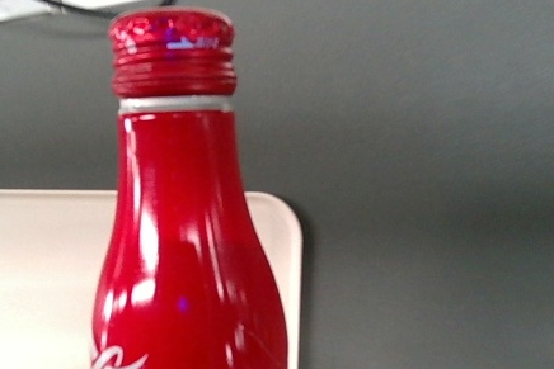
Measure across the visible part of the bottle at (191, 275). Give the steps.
Actual size: about 4.2 cm
Edge pixels: (101, 275), (272, 275)
Size in the image = 272 - 101 = 171 px
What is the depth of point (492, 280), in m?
0.33
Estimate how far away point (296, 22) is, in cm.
36.8
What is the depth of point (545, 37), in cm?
32.7
